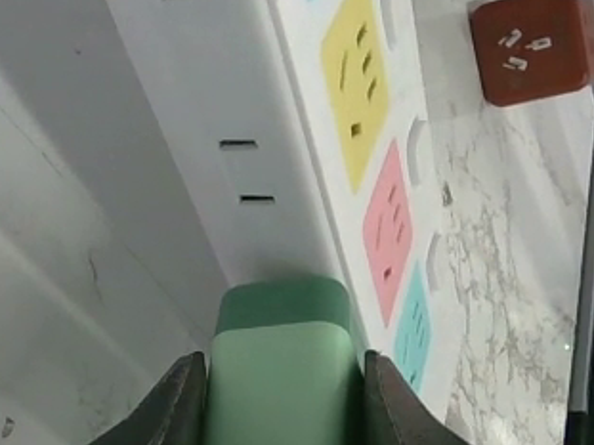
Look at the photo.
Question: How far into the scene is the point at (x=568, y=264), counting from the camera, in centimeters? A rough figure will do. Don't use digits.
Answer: fifty-five centimetres

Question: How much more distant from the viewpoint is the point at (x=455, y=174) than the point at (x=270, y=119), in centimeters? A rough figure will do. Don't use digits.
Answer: twenty-four centimetres

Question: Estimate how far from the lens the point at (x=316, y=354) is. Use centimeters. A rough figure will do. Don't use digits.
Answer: thirteen centimetres

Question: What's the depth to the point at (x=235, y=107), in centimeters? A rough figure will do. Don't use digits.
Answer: thirteen centimetres

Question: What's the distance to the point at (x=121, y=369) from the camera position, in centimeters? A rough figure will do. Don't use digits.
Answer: seventeen centimetres

